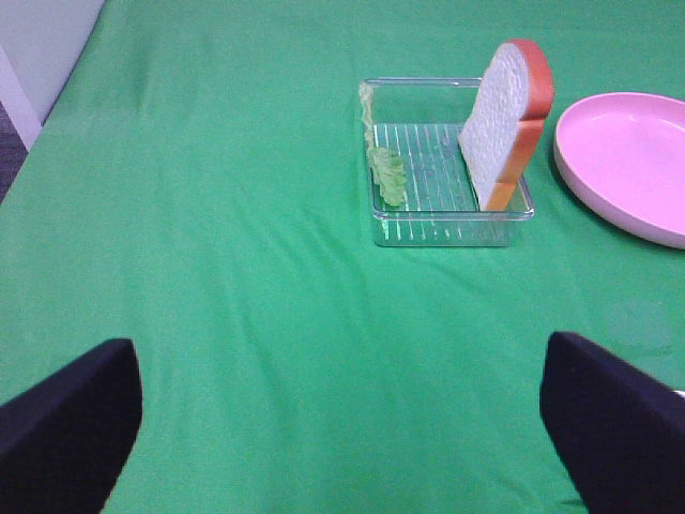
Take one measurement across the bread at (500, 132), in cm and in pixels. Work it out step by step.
Physical size ~ 13.5 cm
Edges: (476, 192), (536, 45)
Size in pixels = sqrt((536 - 476)**2 + (192 - 45)**2) = 159 px
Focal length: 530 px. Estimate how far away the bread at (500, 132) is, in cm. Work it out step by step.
Depth = focal length * physical size / size in pixels = 530 * 13.5 / 159 = 45.0 cm
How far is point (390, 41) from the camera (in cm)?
68.5
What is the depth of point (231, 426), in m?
0.361
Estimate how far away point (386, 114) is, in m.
0.571
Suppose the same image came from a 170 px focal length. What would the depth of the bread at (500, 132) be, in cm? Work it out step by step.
Depth = focal length * physical size / size in pixels = 170 * 13.5 / 159 = 14.4 cm
